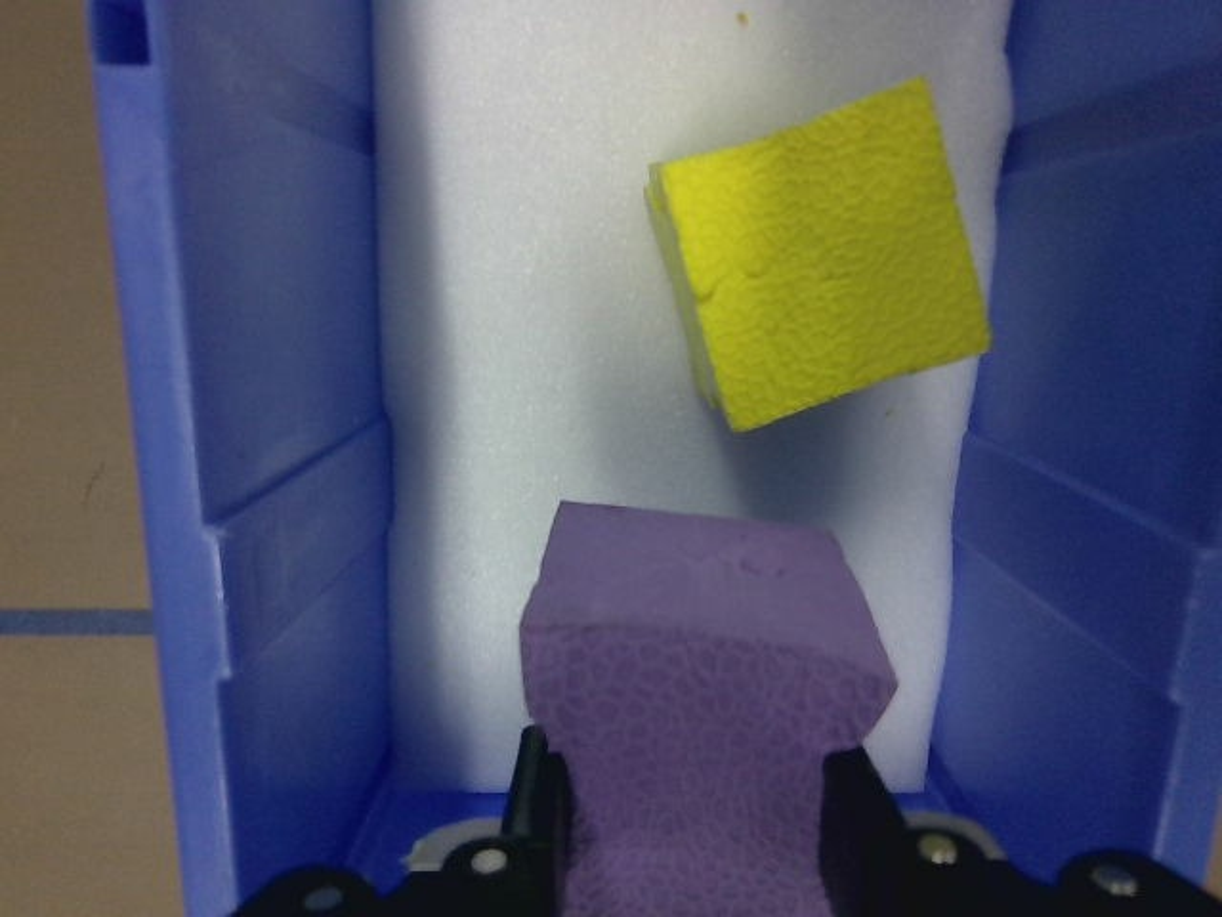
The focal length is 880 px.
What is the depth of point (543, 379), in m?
0.254
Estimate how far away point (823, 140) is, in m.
0.183
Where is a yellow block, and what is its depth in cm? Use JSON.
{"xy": [821, 247], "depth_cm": 18.7}
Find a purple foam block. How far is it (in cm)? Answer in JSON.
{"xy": [699, 715], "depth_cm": 13.5}
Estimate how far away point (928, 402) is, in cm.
25.6
